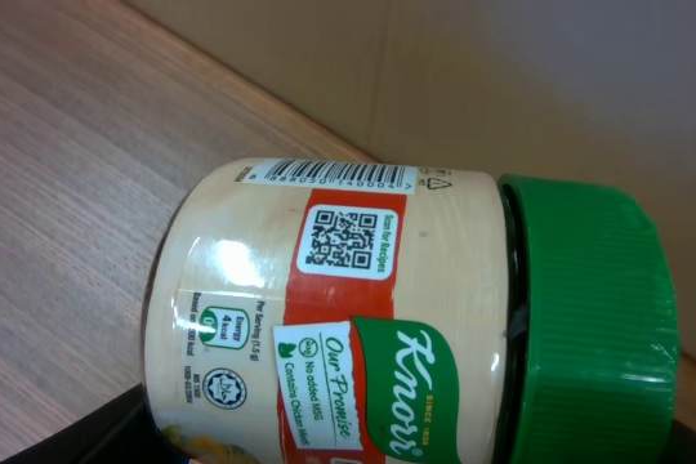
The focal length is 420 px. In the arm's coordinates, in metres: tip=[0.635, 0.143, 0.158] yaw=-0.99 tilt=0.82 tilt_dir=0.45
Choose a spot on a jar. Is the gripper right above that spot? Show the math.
Jar: at (409, 315)
Spot straight below the gripper: (383, 384)
Gap right in the image ≈ -0.002 m
Gap up in the image ≈ 0.008 m
Image right, in the arm's axes = (cos(yaw), sin(yaw)) = (cos(-0.99), sin(-0.99)) = (0.549, -0.836)
Image up, in the arm's axes = (-sin(yaw), cos(yaw)) = (0.836, 0.549)
Move = gap right × image right + gap up × image up = -0.002 × (0.549, -0.836) + 0.008 × (0.836, 0.549) = (0.006, 0.006) m
Goal = tip + move = (0.635, 0.143) + (0.006, 0.006) = (0.641, 0.149) m
Distance to move = √(0.006² + 0.006²) = 0.008 m
Lined up (within 0.02 m)? 0.008 < 0.02, so yes
